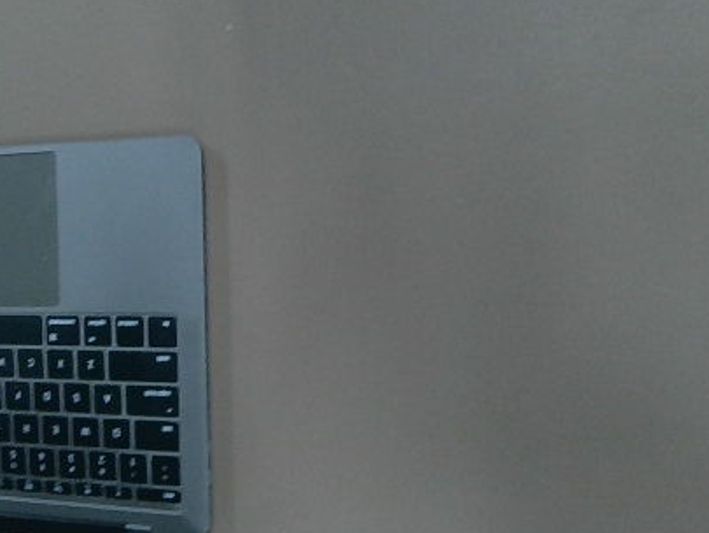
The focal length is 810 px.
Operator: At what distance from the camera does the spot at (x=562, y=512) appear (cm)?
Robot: It's 37.8 centimeters away.
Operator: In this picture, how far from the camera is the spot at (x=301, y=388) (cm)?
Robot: Maybe 40.6 centimeters.
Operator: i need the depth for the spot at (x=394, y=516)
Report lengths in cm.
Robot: Roughly 39.5 centimeters.
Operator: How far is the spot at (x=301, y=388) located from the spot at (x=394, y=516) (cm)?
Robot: Looks like 7.8 centimeters.
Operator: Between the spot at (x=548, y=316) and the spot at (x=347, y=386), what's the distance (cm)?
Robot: ~10.2 centimeters
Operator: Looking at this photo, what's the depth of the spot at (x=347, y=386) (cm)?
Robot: The spot at (x=347, y=386) sits about 40.1 centimeters away.
